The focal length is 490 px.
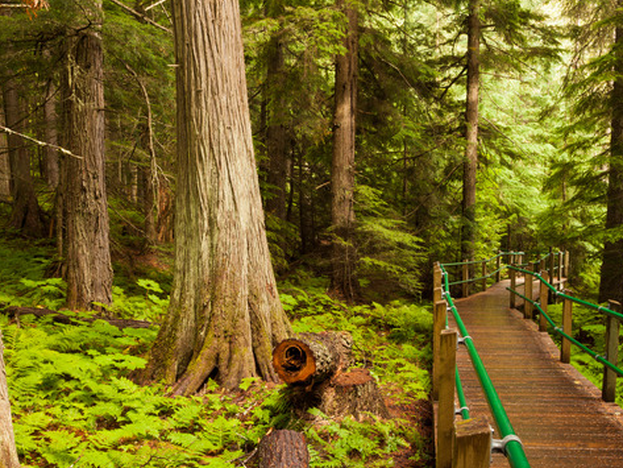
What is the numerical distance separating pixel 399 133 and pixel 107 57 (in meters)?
8.08

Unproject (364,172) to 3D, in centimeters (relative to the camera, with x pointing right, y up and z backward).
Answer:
(175, 200, -1607)

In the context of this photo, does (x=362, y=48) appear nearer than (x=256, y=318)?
No

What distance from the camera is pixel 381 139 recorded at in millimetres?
15193

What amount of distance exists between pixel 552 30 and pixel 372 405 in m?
14.5

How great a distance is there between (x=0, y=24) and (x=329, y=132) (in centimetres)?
777

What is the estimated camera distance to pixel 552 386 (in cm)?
616

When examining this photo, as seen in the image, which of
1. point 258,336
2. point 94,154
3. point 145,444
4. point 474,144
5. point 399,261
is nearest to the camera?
point 145,444

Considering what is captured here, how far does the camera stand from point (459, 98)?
2609 cm

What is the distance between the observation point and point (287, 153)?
18.2 meters

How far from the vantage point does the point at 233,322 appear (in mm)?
6339

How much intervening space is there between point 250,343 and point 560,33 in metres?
14.8

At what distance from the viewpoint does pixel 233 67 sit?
22.3 feet

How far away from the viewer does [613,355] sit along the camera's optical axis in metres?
5.20

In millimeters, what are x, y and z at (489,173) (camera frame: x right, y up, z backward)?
(6719, 2272, -18206)

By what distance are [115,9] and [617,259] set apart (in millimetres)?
15223

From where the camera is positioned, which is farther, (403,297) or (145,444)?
(403,297)

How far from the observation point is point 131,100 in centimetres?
1207

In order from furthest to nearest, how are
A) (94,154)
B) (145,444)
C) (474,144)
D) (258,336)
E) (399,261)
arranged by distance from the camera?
(474,144)
(399,261)
(94,154)
(258,336)
(145,444)

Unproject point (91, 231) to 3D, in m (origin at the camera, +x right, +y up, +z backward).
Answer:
(-3.88, 0.03, -9.16)

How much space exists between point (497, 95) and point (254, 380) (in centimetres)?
2534

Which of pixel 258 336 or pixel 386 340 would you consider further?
pixel 386 340

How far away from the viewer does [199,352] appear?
20.4 ft
